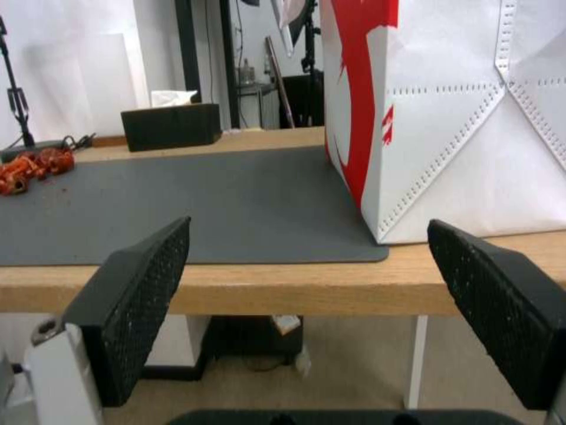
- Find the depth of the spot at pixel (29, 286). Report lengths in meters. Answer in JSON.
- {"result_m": 0.245}
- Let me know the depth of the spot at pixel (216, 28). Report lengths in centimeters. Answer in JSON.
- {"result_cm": 130.9}
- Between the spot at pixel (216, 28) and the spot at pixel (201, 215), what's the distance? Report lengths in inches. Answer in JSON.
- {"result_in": 46.5}
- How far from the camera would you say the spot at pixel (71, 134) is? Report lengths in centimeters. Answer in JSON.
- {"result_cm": 91.6}
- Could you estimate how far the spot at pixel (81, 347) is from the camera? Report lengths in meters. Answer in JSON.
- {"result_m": 0.066}
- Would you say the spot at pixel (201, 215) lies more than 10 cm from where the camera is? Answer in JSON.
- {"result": true}
